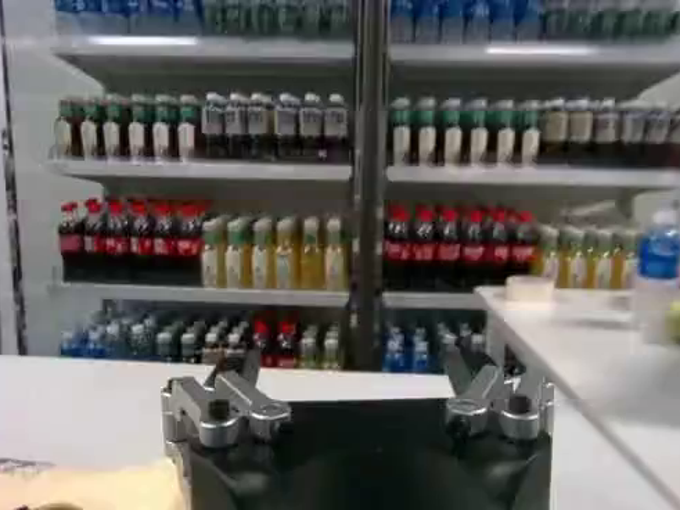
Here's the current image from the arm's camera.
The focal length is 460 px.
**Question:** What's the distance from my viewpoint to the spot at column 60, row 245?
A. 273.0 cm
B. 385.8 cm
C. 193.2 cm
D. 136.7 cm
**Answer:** D

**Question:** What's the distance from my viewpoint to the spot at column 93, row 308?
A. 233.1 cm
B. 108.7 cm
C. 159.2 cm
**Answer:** C

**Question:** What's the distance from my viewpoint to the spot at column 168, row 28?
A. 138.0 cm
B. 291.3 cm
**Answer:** A

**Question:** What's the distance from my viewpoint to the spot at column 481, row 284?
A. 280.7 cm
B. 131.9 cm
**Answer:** B

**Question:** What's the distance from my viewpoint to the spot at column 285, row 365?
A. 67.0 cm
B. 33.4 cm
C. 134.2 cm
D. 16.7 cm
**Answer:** C

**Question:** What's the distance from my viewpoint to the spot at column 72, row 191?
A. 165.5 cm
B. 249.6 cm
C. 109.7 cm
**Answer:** A

